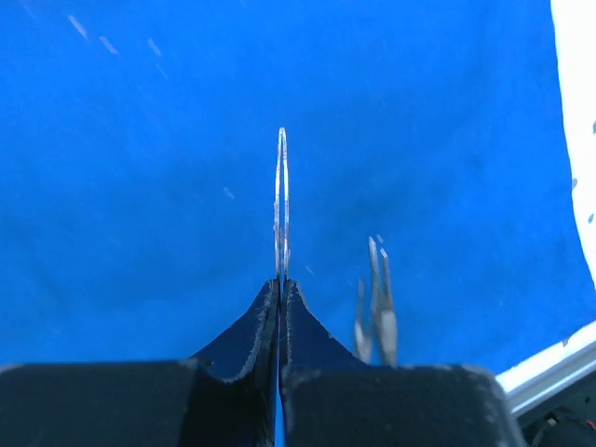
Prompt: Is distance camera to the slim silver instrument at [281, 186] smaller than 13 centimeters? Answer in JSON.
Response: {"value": false}

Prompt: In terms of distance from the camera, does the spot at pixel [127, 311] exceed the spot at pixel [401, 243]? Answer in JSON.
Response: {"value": false}

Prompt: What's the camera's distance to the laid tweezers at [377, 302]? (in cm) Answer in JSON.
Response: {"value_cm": 25.9}

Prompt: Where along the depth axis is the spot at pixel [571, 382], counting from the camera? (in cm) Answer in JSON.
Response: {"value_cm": 35.4}

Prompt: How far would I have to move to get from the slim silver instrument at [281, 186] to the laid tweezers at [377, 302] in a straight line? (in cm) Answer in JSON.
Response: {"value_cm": 10.9}

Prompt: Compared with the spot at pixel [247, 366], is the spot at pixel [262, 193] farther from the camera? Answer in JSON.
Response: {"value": true}

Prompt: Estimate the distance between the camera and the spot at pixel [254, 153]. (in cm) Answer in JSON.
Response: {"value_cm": 21.4}

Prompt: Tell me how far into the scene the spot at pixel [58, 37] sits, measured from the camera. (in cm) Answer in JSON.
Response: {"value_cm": 17.5}

